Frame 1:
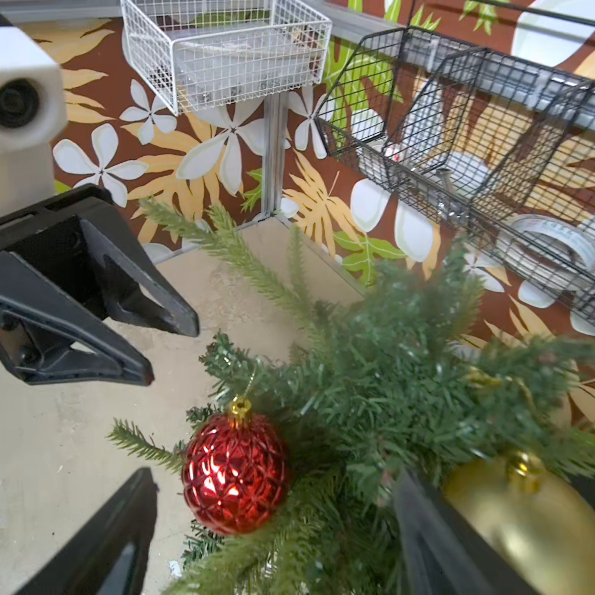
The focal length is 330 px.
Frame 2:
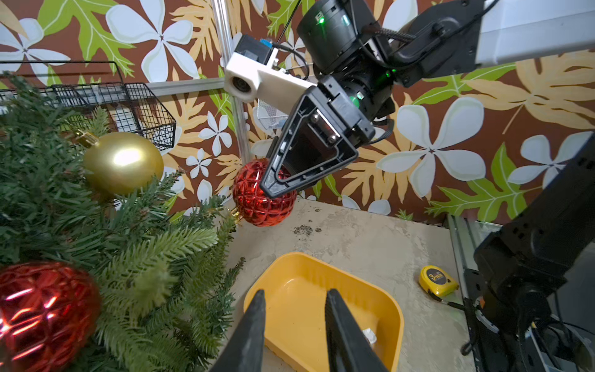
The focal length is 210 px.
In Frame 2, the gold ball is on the left.
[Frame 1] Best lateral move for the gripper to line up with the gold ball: right.
